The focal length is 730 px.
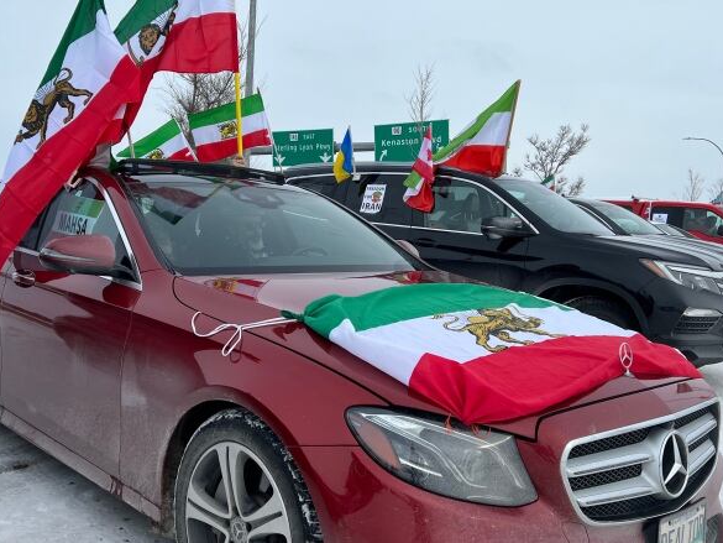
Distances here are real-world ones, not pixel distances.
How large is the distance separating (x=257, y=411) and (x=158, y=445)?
0.61 metres

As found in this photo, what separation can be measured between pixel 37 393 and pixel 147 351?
0.95 meters

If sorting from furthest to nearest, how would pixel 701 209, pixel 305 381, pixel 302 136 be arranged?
pixel 302 136 > pixel 701 209 > pixel 305 381

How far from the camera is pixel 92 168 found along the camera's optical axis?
139 inches

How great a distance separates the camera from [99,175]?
344cm

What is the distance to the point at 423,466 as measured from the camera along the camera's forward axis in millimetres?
1901

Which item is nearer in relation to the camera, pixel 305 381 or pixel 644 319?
pixel 305 381

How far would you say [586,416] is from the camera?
204 centimetres

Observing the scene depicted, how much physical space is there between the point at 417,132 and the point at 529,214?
18165 millimetres

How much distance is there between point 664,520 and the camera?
82.6 inches

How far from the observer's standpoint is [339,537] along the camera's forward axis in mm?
1942

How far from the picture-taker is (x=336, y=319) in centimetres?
227

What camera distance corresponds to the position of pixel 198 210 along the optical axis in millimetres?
3246

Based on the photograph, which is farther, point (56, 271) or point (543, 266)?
point (543, 266)

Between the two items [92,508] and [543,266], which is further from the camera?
[543,266]

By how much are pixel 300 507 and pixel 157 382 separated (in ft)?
2.70

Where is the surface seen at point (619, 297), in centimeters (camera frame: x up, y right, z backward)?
(-21, 206, -583)

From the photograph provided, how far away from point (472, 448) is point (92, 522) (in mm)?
1932

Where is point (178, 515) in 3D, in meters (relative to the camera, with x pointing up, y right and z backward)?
(-0.83, -0.63, -2.49)

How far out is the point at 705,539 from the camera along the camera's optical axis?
231 centimetres

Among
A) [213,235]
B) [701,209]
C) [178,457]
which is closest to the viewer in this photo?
[178,457]

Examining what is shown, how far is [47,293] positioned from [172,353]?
104 cm

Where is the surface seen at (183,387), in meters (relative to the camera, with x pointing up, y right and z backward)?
(-0.39, -0.60, -2.47)
